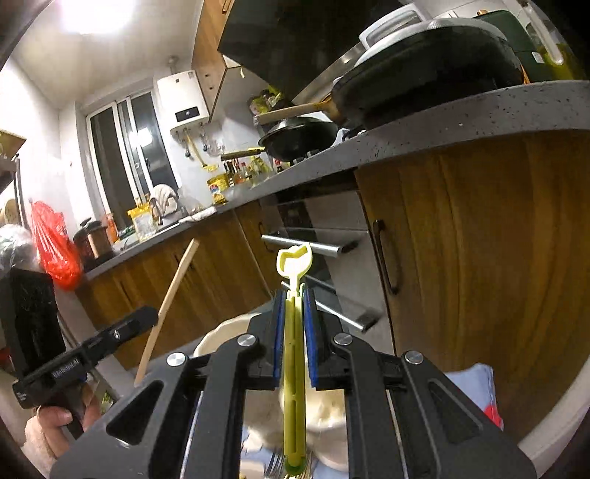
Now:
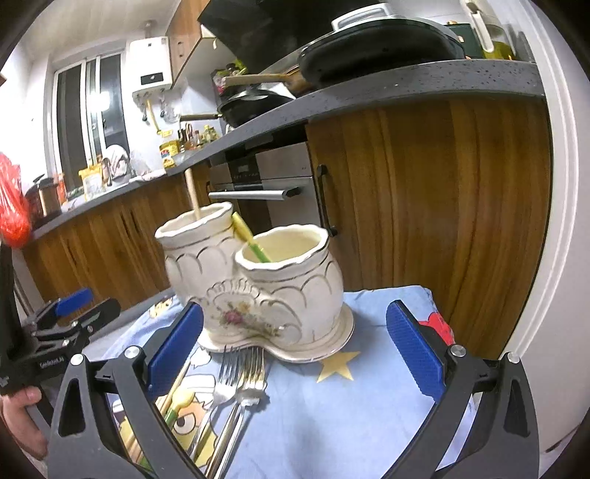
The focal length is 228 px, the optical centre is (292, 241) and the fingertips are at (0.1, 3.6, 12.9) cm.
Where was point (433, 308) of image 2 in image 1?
[490, 398]
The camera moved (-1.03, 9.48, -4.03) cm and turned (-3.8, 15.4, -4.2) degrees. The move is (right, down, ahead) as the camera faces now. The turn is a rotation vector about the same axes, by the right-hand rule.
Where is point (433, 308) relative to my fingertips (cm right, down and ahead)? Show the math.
Same point in image 1: (490, 398)
Lens distortion: too large to triangulate
Estimated depth ≈ 22.8 cm
Right of the camera ≈ 17.1 cm
Down from the camera ≈ 8.2 cm
Offset = (right, down, depth) - fingertips = (17.1, 8.2, 22.8) - (0.1, 3.6, 12.9) = (17.0, 4.6, 9.9) cm
Between the fingers? no
